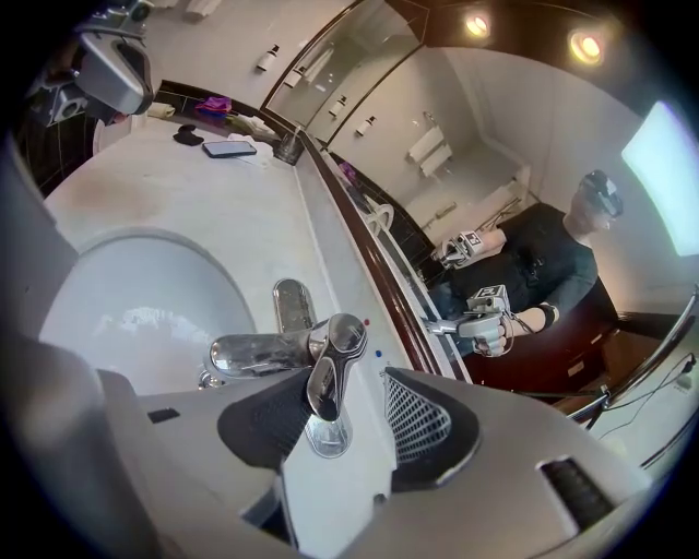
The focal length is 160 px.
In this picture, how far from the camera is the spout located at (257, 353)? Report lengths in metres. approximately 0.110 metres
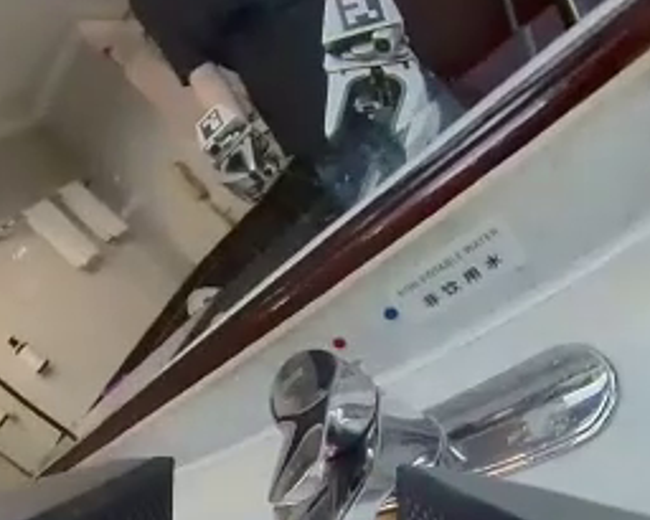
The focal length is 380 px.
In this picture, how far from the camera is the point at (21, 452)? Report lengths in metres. approximately 0.998 metres
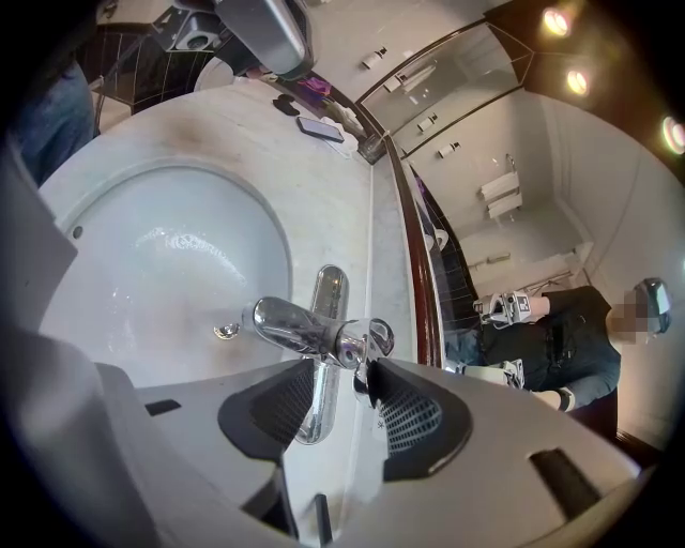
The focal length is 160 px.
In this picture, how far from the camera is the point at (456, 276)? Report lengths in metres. approximately 1.479 metres
